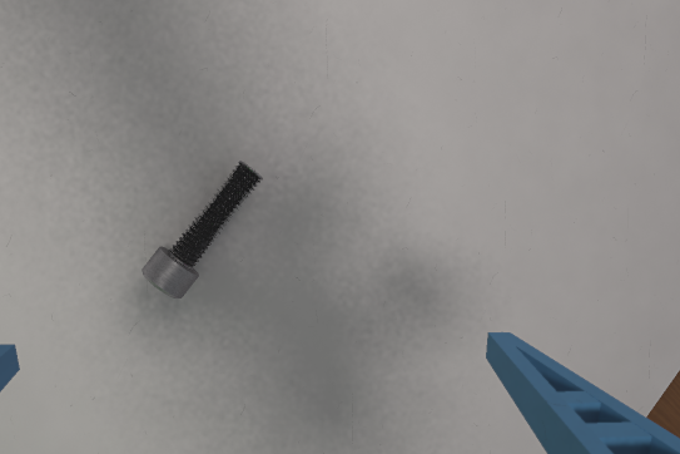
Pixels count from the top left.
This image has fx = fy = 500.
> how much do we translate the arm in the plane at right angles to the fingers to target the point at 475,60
Right by 14.5 cm and up by 7.1 cm.
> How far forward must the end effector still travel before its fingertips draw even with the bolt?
19.4 cm.
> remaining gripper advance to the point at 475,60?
28.4 cm.
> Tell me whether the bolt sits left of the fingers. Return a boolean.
True
